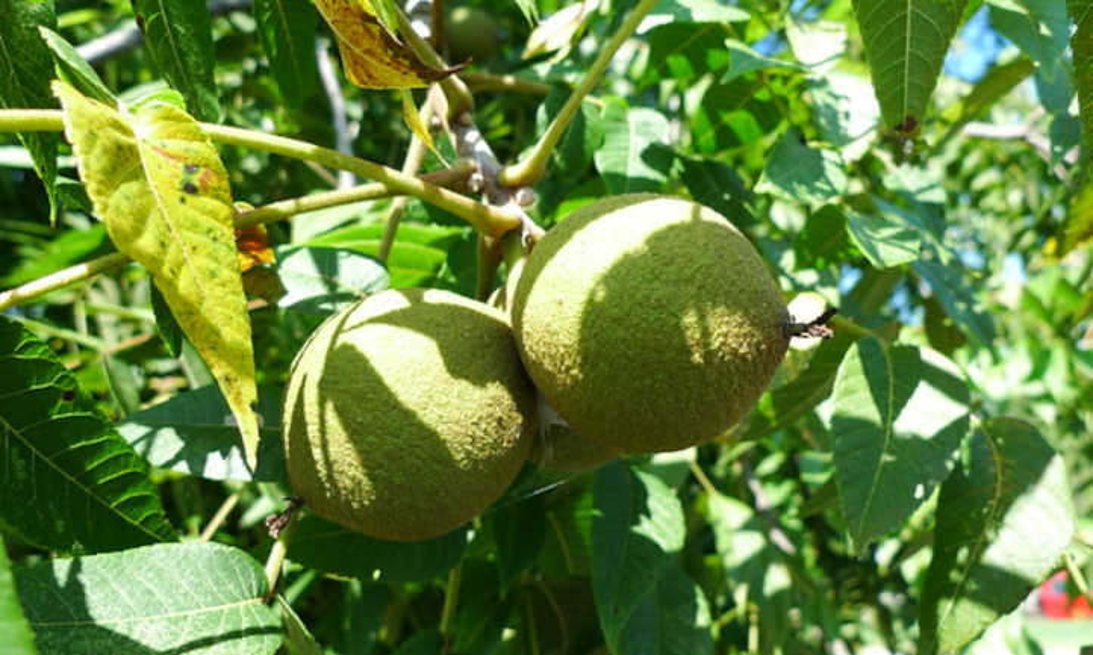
### open gripper how much for the green walnut husk at column 648, row 324? A rough figure will do.
About 5 centimetres.

### how long is the thing, the yellowing leaf at column 171, row 227
A rough figure will do.
About 7 centimetres.

### Give the 3D distance separating the yellowing leaf at column 171, row 227 and the green walnut husk at column 648, row 324. A rough figure will do.
About 9 centimetres.

### From where this photo was taken, how far away is the green walnut husk at column 648, row 324? A rough figure will do.
About 27 centimetres.

